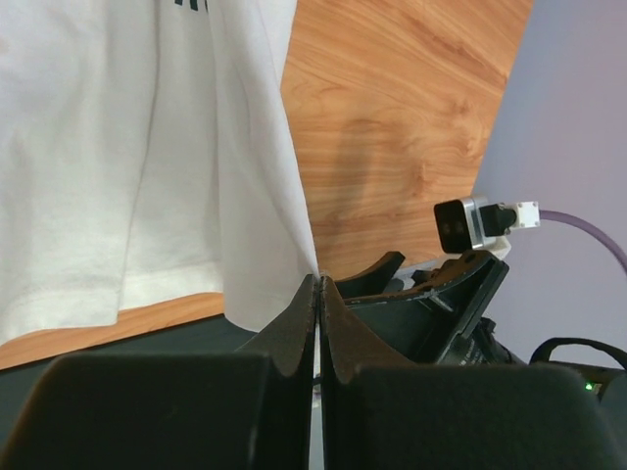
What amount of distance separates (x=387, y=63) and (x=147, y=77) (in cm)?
21.1

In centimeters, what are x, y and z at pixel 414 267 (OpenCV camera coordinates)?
(12.7, 4.0, 51.4)

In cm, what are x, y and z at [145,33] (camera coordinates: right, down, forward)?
(-9.1, -10.6, 19.6)

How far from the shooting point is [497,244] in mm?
271

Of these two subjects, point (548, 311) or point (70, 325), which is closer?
point (70, 325)

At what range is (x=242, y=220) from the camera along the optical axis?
0.668ft

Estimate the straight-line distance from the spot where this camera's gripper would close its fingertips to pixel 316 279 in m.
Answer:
0.006

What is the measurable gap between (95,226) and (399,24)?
287 millimetres

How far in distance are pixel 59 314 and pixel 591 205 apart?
60.4cm

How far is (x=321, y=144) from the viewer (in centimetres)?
31.4

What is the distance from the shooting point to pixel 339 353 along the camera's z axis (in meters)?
0.079

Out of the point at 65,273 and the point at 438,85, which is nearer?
the point at 65,273

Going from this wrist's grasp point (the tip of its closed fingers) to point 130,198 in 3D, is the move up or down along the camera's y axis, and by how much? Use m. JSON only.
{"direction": "up", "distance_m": 0.043}

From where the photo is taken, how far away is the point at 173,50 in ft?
0.686

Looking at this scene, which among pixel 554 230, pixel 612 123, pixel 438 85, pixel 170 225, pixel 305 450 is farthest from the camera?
pixel 554 230

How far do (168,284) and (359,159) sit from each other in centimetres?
19.8

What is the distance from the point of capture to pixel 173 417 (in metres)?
0.030

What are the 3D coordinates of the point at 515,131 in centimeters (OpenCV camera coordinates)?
(29.4, -16.0, 57.0)

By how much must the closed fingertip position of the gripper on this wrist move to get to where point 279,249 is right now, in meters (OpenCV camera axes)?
(-0.017, -0.015, 0.025)

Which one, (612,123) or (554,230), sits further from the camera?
(554,230)

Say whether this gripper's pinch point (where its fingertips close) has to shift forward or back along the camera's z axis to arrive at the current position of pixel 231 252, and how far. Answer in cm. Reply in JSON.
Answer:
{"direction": "forward", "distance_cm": 6.9}

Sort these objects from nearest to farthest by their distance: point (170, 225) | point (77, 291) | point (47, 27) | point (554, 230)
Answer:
point (47, 27)
point (77, 291)
point (170, 225)
point (554, 230)

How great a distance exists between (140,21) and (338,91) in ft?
0.510

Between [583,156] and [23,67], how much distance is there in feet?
1.976

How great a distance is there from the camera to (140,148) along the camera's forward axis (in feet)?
0.703

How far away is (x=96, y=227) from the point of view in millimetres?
211

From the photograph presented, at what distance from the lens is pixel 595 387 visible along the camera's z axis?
7.68 inches
